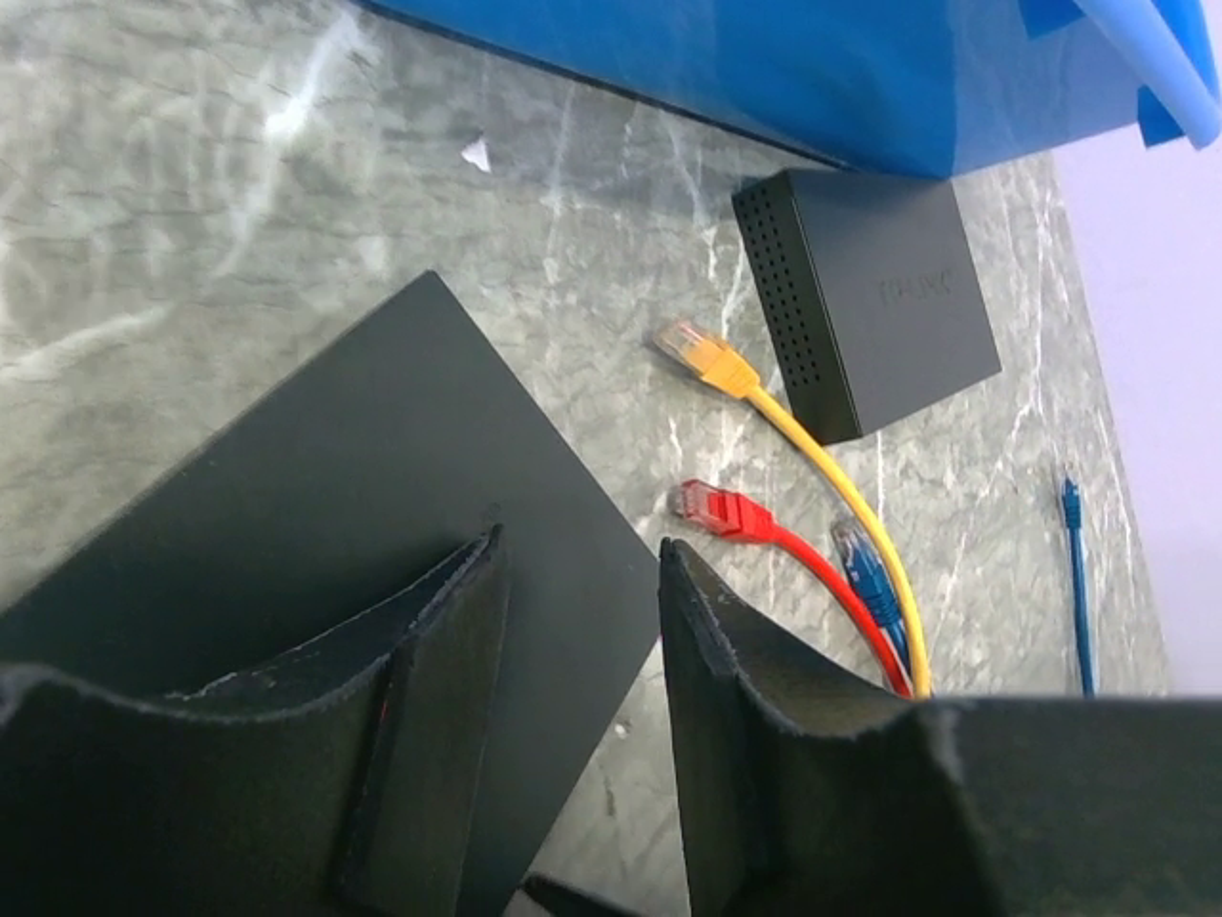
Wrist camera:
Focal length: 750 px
Query: How much jaw opening does the red plug at pixel column 718, row 511 require in mm? Answer in a sentence.
Result: A grasp on the red plug at pixel column 718, row 511 requires a jaw opening of about 15 mm.
